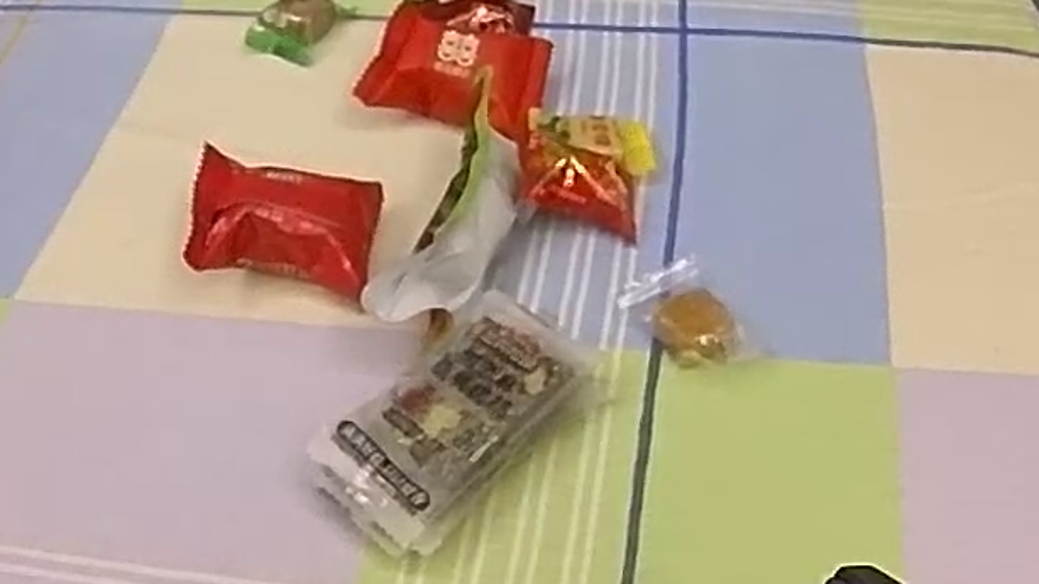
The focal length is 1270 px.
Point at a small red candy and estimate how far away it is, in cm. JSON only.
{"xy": [276, 220], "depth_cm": 41.0}
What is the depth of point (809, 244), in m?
0.423
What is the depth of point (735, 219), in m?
0.435
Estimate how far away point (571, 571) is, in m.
0.342
